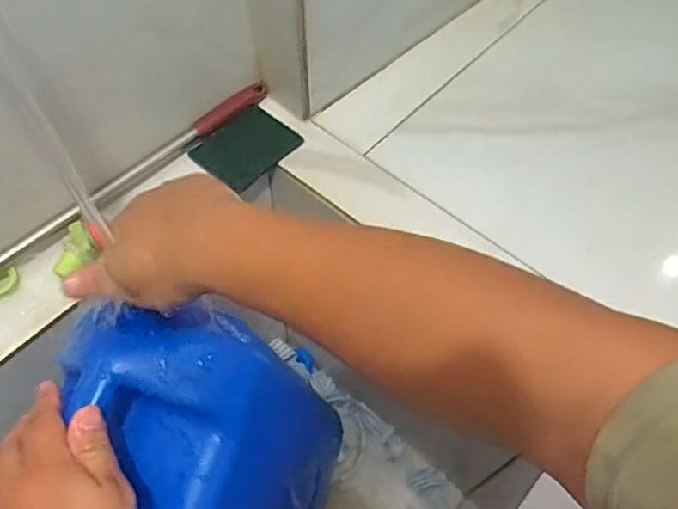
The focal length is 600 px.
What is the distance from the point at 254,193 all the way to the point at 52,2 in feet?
0.95

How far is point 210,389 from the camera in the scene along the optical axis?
44.0 cm

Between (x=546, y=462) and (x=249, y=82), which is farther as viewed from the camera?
(x=249, y=82)

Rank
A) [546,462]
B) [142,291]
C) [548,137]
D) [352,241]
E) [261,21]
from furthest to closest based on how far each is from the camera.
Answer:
1. [548,137]
2. [261,21]
3. [142,291]
4. [352,241]
5. [546,462]

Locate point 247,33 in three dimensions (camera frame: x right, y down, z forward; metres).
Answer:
(-0.099, -0.238, 0.644)

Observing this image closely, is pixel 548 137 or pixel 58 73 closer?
pixel 58 73

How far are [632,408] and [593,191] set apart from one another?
2.035 feet

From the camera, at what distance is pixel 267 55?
26.08 inches

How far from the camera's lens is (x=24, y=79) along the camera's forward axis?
0.49 m

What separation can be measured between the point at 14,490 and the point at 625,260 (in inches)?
28.90

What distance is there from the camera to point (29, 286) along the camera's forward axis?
22.35 inches

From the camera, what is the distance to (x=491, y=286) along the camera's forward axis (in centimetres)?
28.4

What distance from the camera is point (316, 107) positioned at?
683 mm

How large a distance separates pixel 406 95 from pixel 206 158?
28.6cm

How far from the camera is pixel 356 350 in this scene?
0.993 feet

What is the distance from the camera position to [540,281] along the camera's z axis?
0.29 meters

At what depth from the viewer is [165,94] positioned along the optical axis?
2.016ft

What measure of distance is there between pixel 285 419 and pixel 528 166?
18.21 inches

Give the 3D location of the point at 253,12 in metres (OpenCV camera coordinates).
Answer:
(-0.088, -0.251, 0.623)

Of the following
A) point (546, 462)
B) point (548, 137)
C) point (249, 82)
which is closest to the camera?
point (546, 462)

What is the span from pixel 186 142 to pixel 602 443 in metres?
0.53

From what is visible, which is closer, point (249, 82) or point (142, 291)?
point (142, 291)

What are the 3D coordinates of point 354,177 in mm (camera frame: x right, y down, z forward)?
(17, -83, 647)
